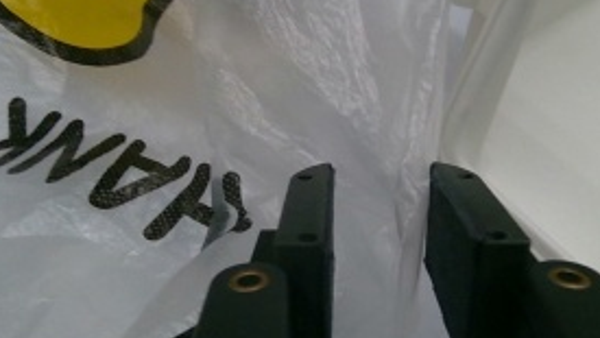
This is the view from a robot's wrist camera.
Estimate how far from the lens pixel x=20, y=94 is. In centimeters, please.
18 cm.
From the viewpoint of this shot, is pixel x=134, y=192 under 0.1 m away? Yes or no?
No.
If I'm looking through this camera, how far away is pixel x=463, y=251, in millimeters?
76 mm.
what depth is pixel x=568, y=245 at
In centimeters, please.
15 cm.
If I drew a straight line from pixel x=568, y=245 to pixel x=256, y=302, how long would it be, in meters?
0.13 m.
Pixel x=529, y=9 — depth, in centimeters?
11 cm.
